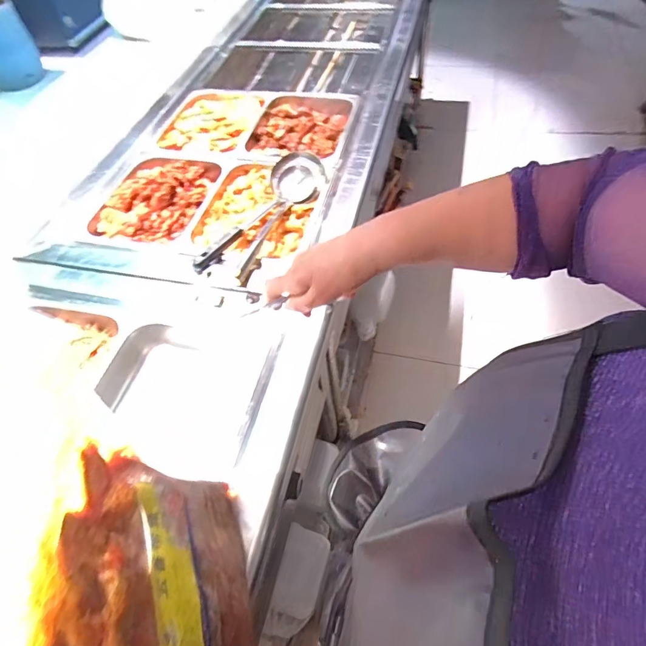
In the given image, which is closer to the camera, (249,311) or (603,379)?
(603,379)

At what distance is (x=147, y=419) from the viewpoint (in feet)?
2.407

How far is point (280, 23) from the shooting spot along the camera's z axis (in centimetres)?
174.0

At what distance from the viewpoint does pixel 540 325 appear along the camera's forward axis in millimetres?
1486

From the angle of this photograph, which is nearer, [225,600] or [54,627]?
[54,627]

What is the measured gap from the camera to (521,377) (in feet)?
0.748

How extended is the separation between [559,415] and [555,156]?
2729 millimetres

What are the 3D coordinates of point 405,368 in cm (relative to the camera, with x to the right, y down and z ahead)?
(30.8, 17.2, 158.6)

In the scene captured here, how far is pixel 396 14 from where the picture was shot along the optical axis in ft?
5.065

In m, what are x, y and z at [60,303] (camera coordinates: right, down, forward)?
(-0.495, -0.036, 0.798)

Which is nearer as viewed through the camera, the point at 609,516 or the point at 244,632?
the point at 609,516

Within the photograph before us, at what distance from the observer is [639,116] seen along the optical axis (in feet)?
7.131

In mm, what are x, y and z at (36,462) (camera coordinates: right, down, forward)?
(-465, 227, 686)

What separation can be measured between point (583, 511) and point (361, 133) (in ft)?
3.381

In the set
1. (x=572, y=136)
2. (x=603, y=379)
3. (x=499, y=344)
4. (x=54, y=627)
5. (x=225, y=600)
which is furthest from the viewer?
(x=572, y=136)

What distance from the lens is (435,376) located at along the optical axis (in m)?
1.580

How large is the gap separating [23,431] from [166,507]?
18.99 inches

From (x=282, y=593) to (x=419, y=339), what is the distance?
98.3 cm

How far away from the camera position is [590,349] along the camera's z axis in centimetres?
21.9

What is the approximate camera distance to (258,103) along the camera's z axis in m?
1.173

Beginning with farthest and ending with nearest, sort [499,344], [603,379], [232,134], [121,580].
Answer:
[499,344] > [232,134] > [121,580] > [603,379]

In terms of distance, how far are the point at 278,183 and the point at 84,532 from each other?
78.6cm

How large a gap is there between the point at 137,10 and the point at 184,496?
67.00 inches
